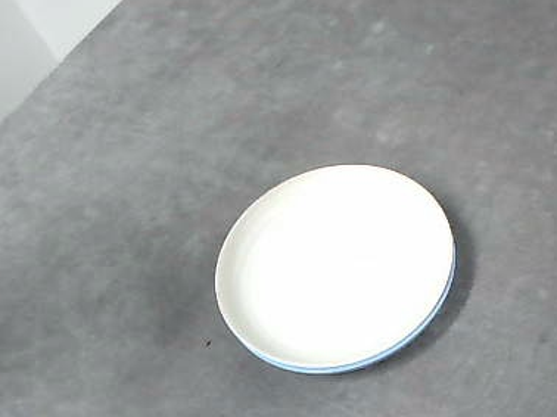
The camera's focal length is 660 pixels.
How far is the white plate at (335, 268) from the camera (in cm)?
54.5
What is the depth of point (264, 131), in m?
0.708
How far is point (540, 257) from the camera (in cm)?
53.5
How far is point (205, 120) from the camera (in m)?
0.745
